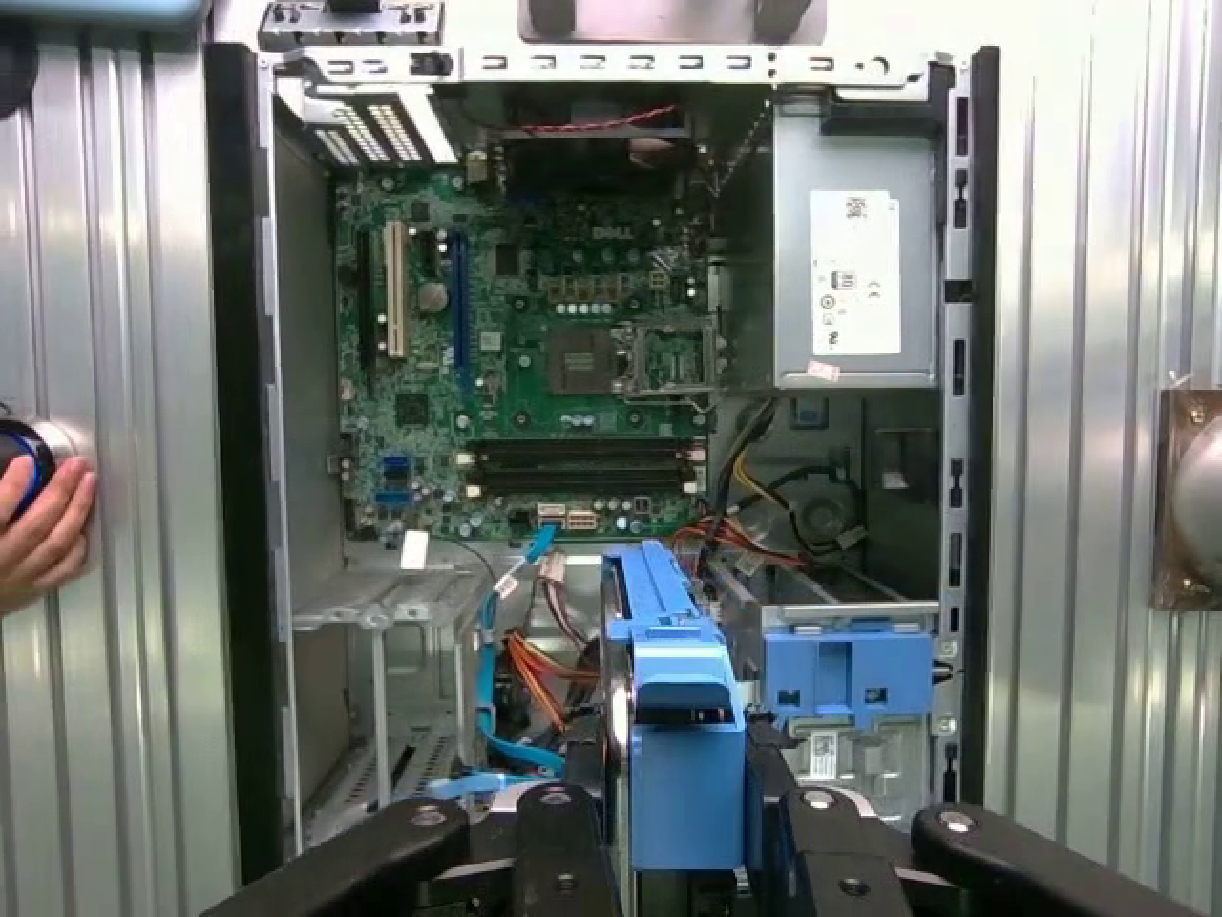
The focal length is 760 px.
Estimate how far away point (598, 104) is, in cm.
34.8
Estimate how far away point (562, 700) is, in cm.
46.4
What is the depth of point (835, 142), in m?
0.36
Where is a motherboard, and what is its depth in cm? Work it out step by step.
Position in the image: (531, 344)
Opposite edges: (340, 353), (718, 353)
Span in the image = 718 - 340 = 378 px
Real span ≈ 24.4 cm
Depth = focal length * real span / span in the image = 760 * 24.4 / 378 = 49.1 cm
